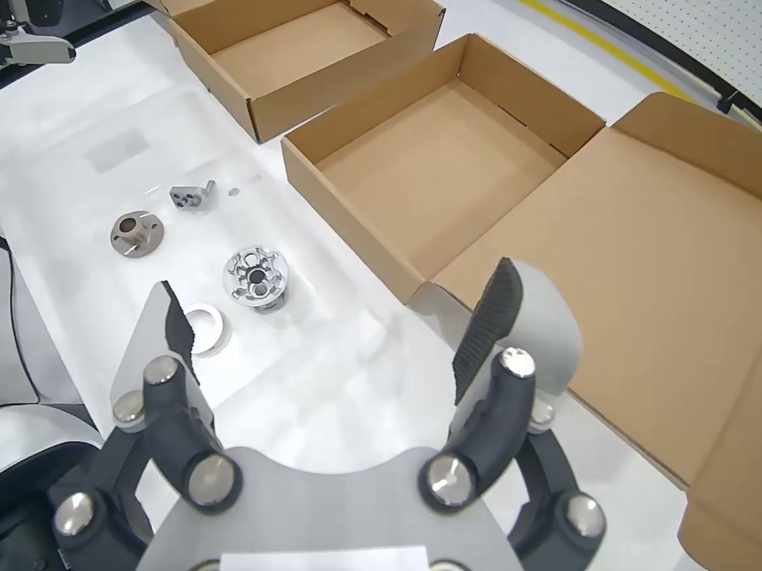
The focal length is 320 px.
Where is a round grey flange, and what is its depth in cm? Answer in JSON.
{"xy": [136, 233], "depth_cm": 32.2}
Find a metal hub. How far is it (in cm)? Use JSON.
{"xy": [257, 271], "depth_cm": 31.4}
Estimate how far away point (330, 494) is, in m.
0.056
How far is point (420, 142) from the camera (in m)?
0.408
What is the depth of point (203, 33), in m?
0.434
